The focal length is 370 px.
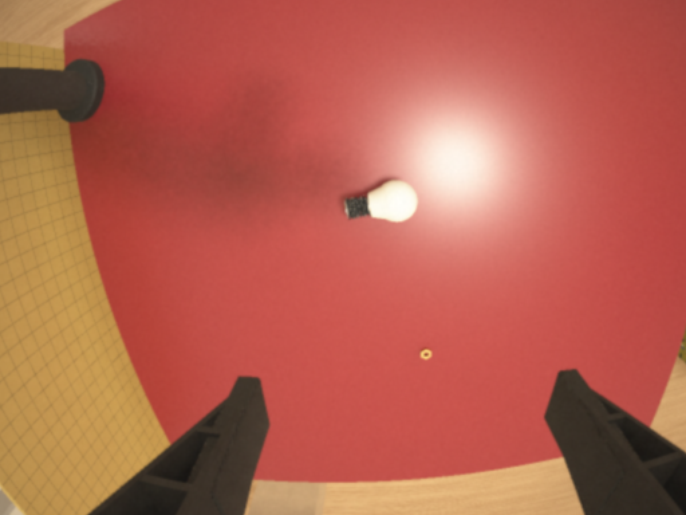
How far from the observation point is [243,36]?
1.206 feet

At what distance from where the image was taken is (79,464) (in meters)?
0.431

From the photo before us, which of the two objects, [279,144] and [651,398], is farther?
[651,398]

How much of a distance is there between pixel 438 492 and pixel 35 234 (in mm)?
2034

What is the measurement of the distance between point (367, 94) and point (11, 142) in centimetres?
51.2

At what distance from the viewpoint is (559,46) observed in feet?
1.096

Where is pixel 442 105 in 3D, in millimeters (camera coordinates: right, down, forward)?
(108, -169, 375)

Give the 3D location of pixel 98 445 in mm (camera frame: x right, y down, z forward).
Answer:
(-431, 317, 488)

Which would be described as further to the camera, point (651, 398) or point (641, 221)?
point (651, 398)

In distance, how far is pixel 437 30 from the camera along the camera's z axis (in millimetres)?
348

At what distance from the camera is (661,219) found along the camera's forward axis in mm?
380

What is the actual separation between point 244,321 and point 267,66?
32.2 centimetres

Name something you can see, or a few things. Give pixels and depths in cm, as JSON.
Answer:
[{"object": "bulb", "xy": [383, 203], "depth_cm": 37.6}]

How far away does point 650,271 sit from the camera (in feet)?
1.326

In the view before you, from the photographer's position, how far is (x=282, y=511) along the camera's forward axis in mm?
1216

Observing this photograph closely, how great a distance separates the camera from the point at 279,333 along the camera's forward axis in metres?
0.482

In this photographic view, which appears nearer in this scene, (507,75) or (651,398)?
(507,75)

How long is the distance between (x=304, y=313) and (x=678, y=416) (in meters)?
2.405
